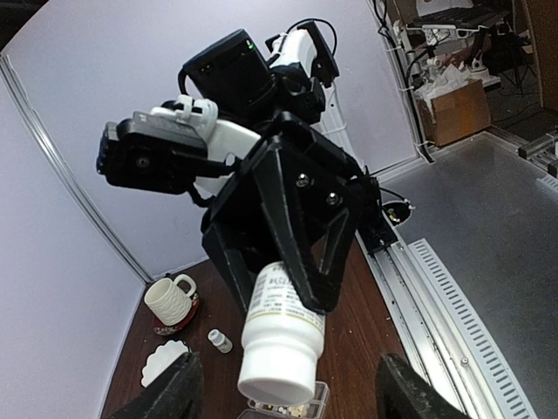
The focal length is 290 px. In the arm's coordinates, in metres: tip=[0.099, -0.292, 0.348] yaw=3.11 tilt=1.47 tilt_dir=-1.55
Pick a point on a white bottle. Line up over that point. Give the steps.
White bottle: pixel (283, 332)
Spot straight below the gripper: (290, 370)
Gap right in the picture ≈ 0.001 m
Gap up in the picture ≈ 0.012 m
Picture right, in the arm's axes = (cos(yaw), sin(yaw)) = (cos(3.11), sin(3.11)) = (-1.000, 0.032)
Picture up, in the arm's axes = (-sin(yaw), cos(yaw)) = (-0.032, -1.000)
Move = gap right × picture right + gap up × picture up = 0.001 × (-1.000, 0.032) + 0.012 × (-0.032, -1.000) = (-0.001, -0.012) m
New position = tip + move = (0.099, -0.292) + (-0.001, -0.012) = (0.098, -0.304) m
Distance to move = √((-0.001)² + (-0.012)²) = 0.012 m
Lined up before moving (within 0.02 m)? 0.012 < 0.02, so yes
